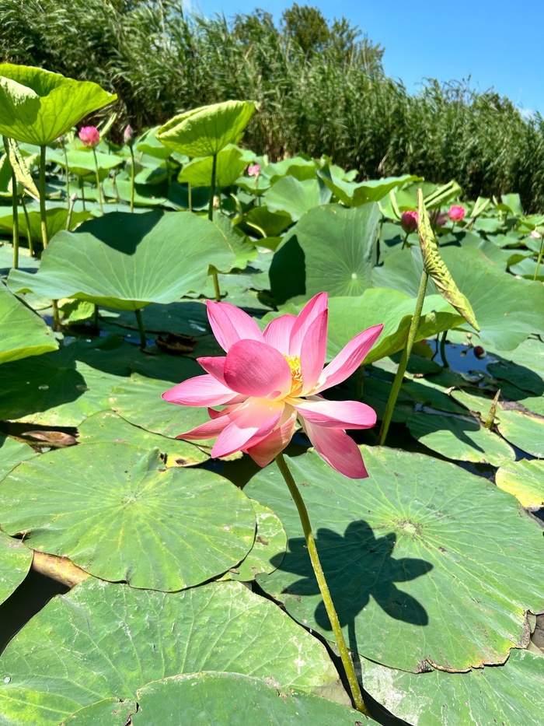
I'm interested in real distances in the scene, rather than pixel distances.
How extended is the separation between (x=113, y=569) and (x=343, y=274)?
1578 mm

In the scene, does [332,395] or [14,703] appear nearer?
[14,703]

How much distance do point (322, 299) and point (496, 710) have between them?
68 centimetres

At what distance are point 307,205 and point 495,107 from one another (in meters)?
7.30

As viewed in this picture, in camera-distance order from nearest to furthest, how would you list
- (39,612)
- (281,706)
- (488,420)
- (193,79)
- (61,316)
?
(281,706), (39,612), (488,420), (61,316), (193,79)

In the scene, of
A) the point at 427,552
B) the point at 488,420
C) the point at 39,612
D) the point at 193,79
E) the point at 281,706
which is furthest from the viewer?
the point at 193,79

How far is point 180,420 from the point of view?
1.42m

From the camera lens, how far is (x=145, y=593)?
33.6 inches

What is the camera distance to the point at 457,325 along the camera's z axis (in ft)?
5.70

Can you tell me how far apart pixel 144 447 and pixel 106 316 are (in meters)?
0.96

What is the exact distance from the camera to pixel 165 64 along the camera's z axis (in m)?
6.62

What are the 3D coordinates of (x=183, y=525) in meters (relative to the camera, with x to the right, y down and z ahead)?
(-0.18, 0.34, 1.02)

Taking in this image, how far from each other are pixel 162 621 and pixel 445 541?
0.62 m

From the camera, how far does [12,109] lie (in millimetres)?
1450

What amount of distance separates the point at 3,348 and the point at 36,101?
0.74m

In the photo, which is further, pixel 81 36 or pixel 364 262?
pixel 81 36

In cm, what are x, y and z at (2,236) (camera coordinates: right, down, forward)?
(-161, -76, 292)

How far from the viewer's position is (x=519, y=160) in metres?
7.64

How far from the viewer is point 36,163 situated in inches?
107

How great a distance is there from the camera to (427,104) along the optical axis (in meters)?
7.70

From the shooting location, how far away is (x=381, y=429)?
1451 millimetres

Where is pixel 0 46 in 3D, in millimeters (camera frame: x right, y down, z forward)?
(-4019, -4681, 7238)

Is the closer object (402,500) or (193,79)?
(402,500)
